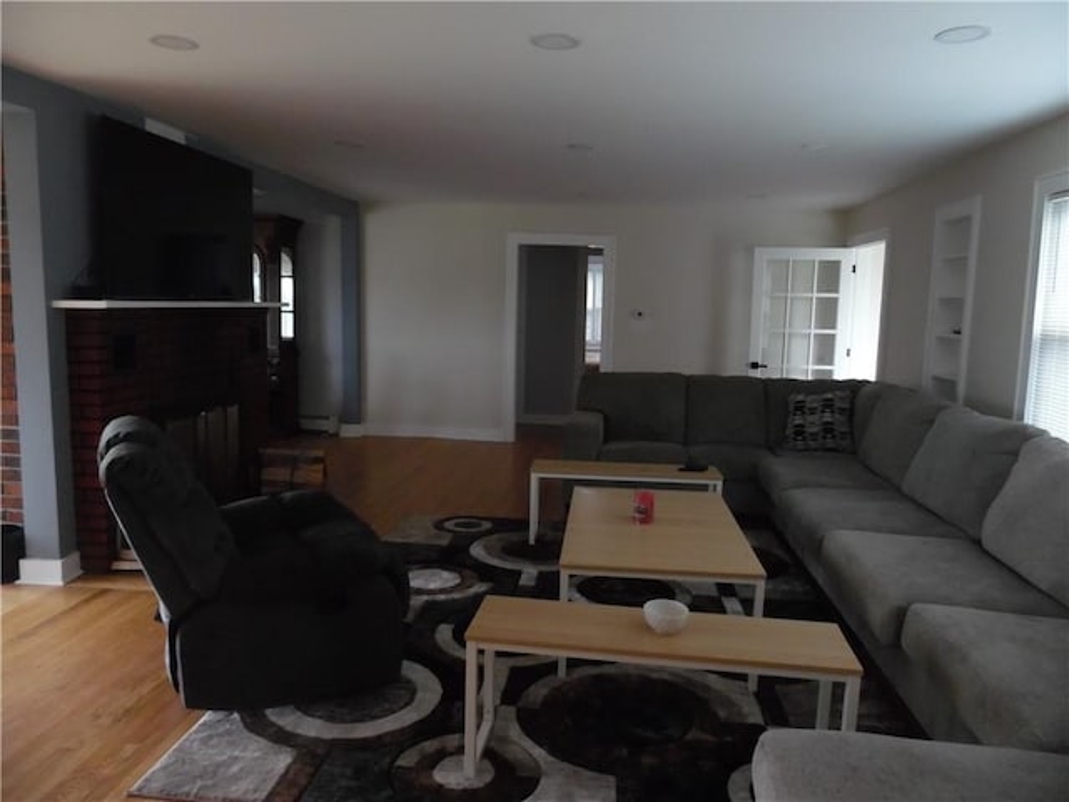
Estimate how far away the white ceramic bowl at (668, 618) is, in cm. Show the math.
Edges: (642, 612), (690, 612)
Actual size ≈ 13.2 cm
Size in pixels = 690 - 642 = 48 px
Focal length ≈ 780 px
Distance from the camera = focal length · actual size / size in pixels = 780 · 13.2 / 48 = 214.5 cm
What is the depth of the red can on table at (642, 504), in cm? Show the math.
Edges: (644, 489), (643, 524)
Actual size ≈ 14.6 cm
Size in pixels = √((644 - 643)² + (524 - 489)²) = 35 px
Distance from the camera = focal length · actual size / size in pixels = 780 · 14.6 / 35 = 325.4 cm
